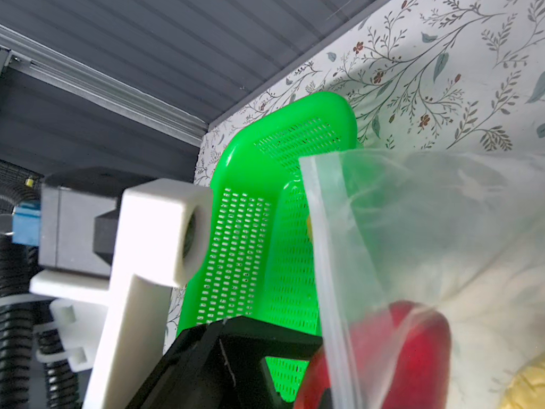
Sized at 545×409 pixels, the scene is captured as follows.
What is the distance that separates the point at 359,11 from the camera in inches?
21.20

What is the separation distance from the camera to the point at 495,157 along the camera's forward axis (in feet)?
0.903

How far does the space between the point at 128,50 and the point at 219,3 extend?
0.766 ft

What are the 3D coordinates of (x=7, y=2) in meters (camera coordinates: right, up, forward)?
(-0.413, 0.305, 0.677)

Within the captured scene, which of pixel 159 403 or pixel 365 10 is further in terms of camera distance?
pixel 365 10

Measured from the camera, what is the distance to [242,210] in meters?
0.511

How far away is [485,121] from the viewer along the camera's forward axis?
29.7 cm

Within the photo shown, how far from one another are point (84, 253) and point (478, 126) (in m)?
0.314

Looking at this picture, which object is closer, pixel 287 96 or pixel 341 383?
pixel 341 383

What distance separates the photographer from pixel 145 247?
125 millimetres

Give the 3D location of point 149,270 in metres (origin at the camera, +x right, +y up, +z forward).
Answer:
(-0.038, -0.020, 0.127)

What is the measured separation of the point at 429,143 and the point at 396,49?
143 millimetres

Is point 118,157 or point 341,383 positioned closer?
point 341,383

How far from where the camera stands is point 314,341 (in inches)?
6.71

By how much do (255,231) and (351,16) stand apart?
13.64 inches

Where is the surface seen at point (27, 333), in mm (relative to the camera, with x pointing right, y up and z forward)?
(-82, -42, 145)

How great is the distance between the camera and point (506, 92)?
286 millimetres

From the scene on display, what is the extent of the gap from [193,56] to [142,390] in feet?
2.167

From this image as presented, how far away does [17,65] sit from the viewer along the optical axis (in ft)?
2.512

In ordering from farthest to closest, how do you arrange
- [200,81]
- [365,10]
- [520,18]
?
1. [200,81]
2. [365,10]
3. [520,18]

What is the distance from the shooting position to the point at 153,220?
0.124 metres

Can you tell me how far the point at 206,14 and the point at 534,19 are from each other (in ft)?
1.606

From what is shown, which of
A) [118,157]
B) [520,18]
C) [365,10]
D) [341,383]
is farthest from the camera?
[118,157]
